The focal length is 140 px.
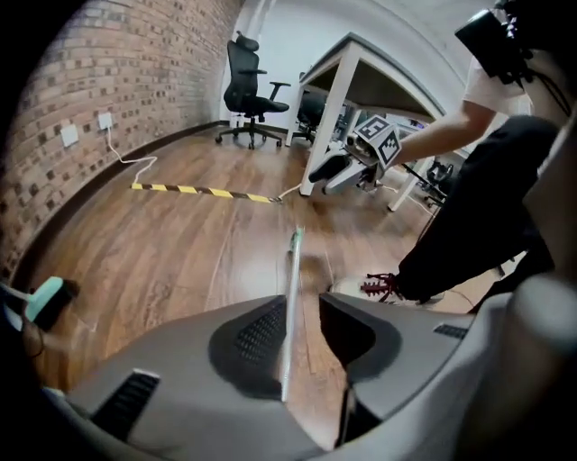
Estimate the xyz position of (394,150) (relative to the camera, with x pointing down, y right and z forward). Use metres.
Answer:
(-0.151, 0.195, 0.209)

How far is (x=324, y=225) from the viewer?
0.56 meters

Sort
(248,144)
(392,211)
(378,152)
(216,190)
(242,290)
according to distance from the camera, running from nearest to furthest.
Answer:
(378,152) → (242,290) → (216,190) → (392,211) → (248,144)

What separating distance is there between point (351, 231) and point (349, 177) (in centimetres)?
39.4

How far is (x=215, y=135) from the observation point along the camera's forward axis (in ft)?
4.17

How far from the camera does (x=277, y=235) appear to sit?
0.46 meters

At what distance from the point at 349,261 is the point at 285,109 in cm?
154.5

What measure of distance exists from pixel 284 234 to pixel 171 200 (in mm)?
489

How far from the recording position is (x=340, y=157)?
0.859 feet

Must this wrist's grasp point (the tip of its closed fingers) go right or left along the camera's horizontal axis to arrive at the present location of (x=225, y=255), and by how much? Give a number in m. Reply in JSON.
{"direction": "left", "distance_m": 0.201}

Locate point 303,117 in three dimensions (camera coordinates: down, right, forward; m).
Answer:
(-1.592, 0.129, 1.633)

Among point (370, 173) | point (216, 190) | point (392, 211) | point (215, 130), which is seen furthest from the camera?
point (215, 130)

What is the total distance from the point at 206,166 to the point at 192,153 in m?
0.32

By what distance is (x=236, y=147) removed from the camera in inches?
41.83

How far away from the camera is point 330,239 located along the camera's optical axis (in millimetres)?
509

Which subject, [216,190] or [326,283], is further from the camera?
[216,190]

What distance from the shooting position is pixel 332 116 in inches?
17.68

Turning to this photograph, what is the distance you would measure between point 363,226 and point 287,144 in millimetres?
1365

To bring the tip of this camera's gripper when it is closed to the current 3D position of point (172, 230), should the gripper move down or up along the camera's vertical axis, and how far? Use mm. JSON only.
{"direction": "up", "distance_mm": 47}

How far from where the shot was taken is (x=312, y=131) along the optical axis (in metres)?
1.82

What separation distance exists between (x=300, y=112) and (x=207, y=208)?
1.94 meters

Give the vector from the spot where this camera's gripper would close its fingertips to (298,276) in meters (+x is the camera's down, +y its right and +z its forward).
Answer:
(0.084, 0.005, 0.258)

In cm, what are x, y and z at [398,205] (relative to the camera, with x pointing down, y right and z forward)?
(-16.2, 75.2, 84.2)

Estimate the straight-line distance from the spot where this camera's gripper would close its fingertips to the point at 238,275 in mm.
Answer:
272

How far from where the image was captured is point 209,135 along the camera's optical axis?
1255 mm

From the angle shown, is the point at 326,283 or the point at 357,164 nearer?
the point at 357,164

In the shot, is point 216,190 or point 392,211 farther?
point 392,211
